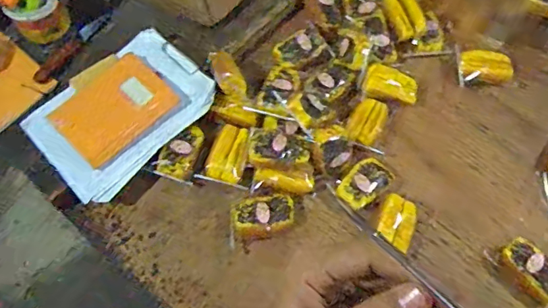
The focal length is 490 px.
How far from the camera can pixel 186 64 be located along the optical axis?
0.990 meters

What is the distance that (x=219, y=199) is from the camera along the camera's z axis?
3.116ft

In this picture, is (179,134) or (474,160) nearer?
(179,134)

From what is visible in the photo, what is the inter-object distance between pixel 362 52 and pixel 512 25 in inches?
16.35

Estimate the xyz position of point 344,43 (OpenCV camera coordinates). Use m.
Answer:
(0.148, -0.233, 1.025)

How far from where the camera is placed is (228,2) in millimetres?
1029

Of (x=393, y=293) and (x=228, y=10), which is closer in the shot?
(x=393, y=293)

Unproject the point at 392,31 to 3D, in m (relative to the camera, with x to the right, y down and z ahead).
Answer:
(0.259, -0.268, 1.066)

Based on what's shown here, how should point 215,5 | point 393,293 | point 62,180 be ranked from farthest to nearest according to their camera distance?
point 215,5
point 62,180
point 393,293

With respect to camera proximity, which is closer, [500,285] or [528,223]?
[500,285]

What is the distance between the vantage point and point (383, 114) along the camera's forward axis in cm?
100.2

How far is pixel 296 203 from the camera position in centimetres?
94.2

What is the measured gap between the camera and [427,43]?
3.512 feet

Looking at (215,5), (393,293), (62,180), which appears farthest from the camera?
(215,5)

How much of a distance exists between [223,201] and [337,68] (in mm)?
368

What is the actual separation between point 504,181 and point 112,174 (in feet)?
2.655

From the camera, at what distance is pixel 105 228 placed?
0.901m

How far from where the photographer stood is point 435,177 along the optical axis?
105.8 centimetres

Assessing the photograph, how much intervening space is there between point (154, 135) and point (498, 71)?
2.424 ft

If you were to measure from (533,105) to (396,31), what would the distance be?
33.5 centimetres

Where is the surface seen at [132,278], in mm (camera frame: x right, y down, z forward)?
(-261, 229, 898)

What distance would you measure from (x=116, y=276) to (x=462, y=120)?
78.3cm

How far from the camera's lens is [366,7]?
1084 millimetres
